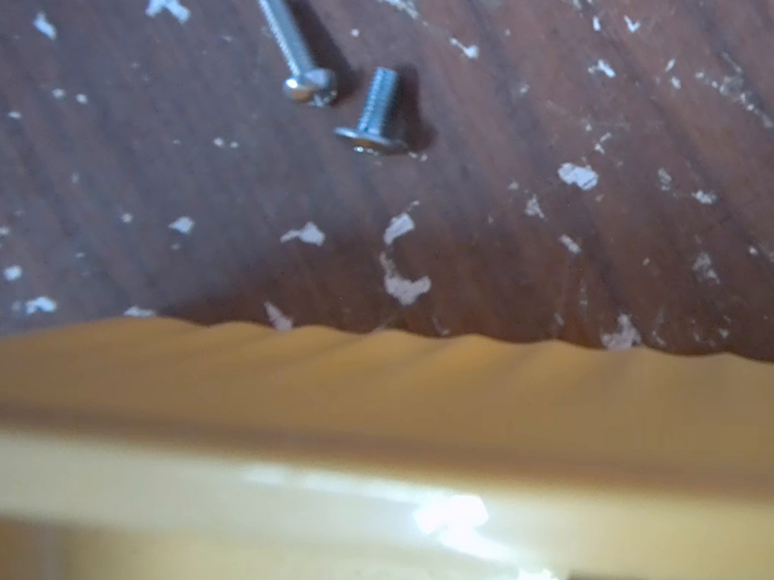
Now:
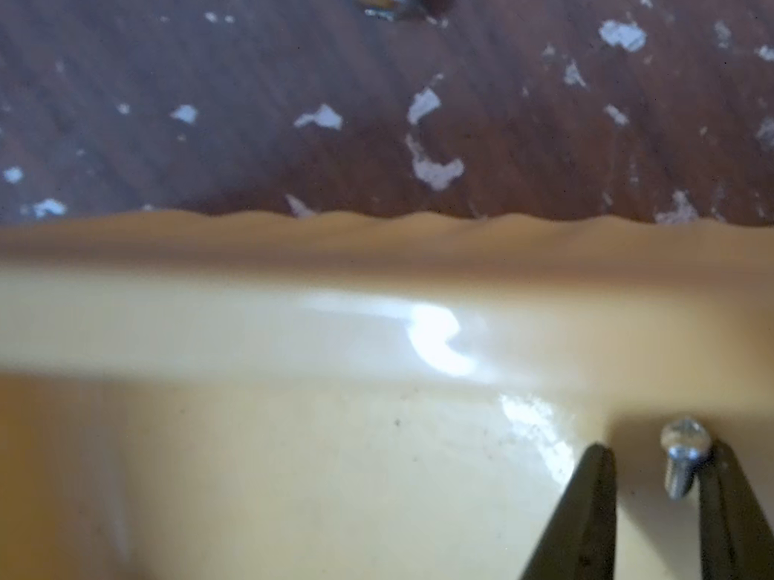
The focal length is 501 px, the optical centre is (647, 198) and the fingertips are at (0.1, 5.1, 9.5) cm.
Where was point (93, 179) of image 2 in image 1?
[87, 280]
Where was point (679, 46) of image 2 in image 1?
[626, 187]
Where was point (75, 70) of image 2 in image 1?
[88, 182]
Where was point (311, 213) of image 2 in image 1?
[287, 323]
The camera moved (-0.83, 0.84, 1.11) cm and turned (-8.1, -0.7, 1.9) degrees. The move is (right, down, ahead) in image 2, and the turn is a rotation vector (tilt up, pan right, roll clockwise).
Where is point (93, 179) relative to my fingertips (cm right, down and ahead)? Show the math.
Match in image 1: (87, 280)
Lens distortion: small, but non-square pixels can throw off triangulation
Estimated depth ≈ 9.9 cm
Right of the camera = (x - centre x) * depth / focal length = (93 - 647) * 9.9 / 501 = -10.9 cm
Down from the camera = (y - centre y) * depth / focal length = (179 - 198) * 9.9 / 501 = -0.4 cm
From the fingertips = (right, down, depth) - fingertips = (-10.9, -0.4, 9.9) - (0.1, 5.1, 9.5) = (-11.0, -5.5, 0.4) cm
Would the fingertips close on that exact spot? no
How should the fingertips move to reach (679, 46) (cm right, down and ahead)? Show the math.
Match in image 1: (626, 187)
Lens distortion: small, but non-square pixels can throw off triangulation
Estimated depth ≈ 8.4 cm
Right of the camera ≈ 0.5 cm
Down from the camera ≈ -2.4 cm
From the fingertips = (right, down, depth) - fingertips = (0.5, -2.4, 8.4) - (0.1, 5.1, 9.5) = (0.4, -7.5, -1.1) cm
Would the fingertips close on that exact spot? no
